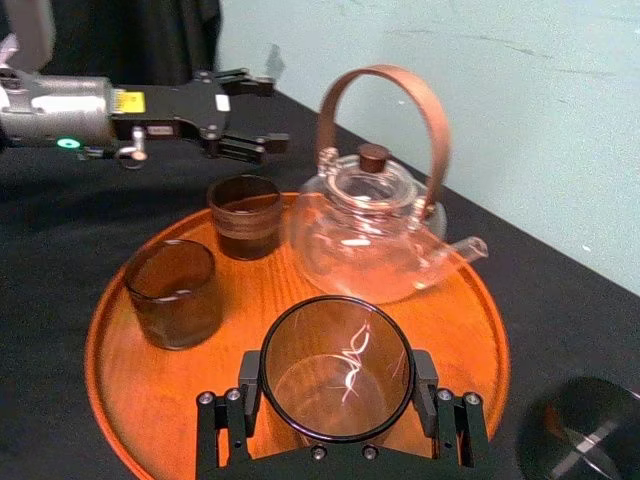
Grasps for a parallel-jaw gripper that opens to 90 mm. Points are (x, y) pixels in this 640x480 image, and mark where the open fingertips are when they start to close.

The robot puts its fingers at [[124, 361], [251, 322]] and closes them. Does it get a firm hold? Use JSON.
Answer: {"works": false, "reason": "slips"}

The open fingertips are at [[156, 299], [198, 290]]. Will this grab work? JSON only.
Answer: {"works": false, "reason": "too_narrow"}

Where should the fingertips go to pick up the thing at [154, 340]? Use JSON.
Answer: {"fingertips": [[117, 311], [232, 280]]}

